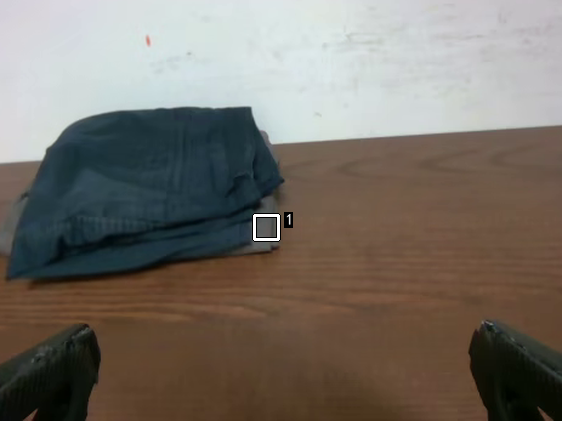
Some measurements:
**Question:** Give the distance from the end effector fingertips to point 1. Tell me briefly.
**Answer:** 30.5 cm from the fingertips.

